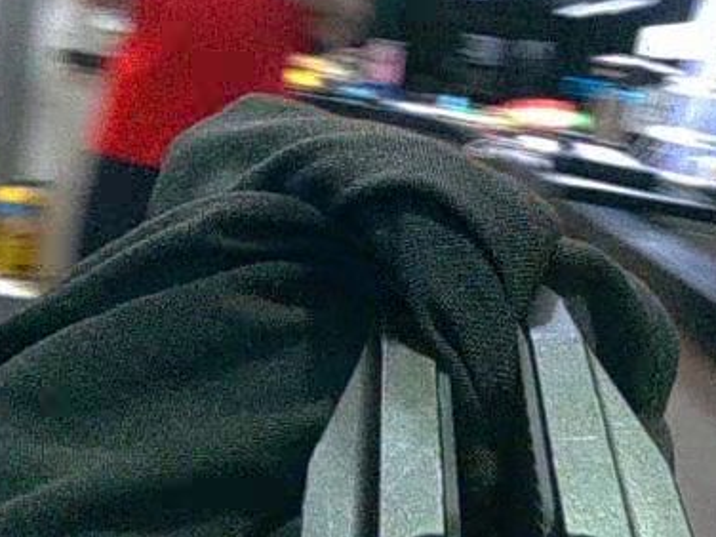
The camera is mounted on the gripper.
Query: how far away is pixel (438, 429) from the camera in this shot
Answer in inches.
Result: 3.0 inches
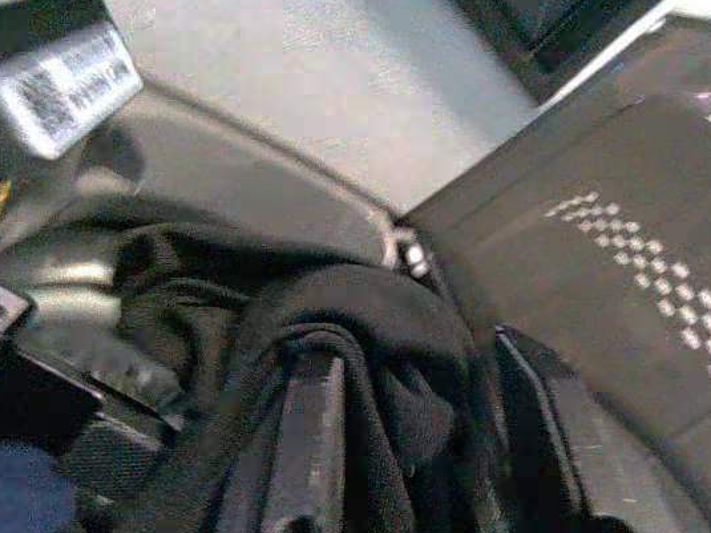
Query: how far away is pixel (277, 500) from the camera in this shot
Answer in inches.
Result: 2.6 inches
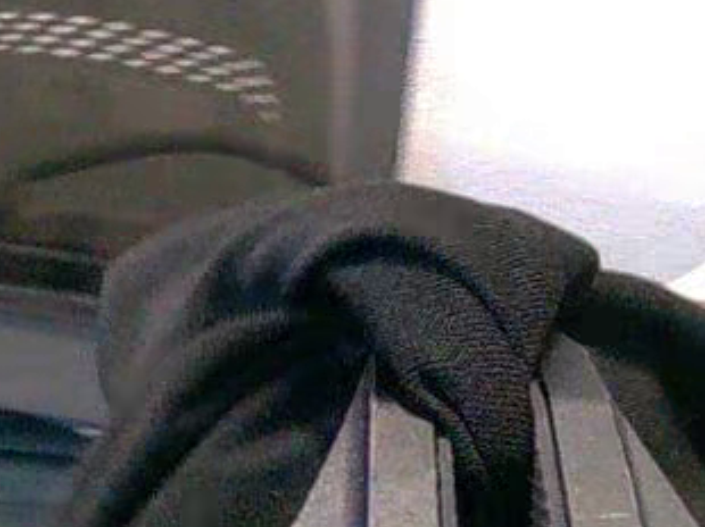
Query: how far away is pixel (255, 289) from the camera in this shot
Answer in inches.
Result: 4.2 inches
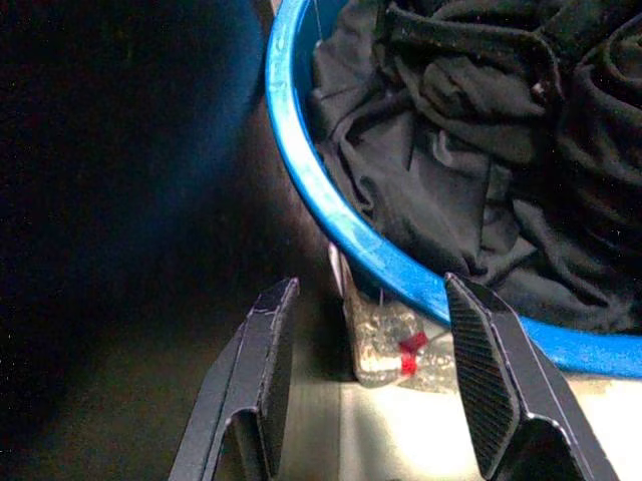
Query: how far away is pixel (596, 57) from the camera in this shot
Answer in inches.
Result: 7.0 inches
